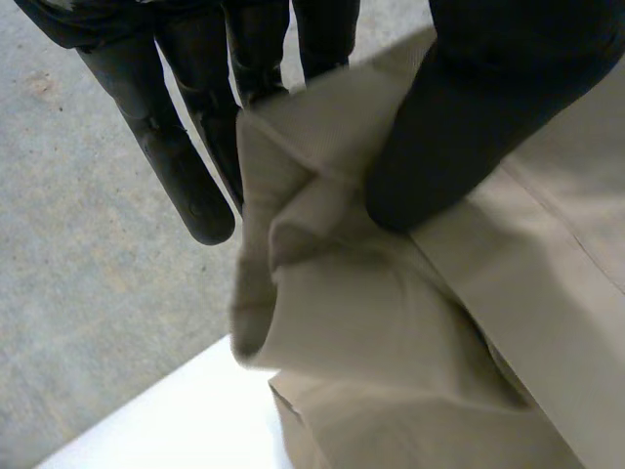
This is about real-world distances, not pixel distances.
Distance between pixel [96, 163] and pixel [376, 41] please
Around 45.1 cm, point to point.
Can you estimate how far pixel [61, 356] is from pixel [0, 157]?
Best guess: 26.5 cm.
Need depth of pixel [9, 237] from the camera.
Around 48.2 cm.
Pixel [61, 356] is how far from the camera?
It's about 50.6 cm away.
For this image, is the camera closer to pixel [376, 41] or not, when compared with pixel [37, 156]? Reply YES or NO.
NO
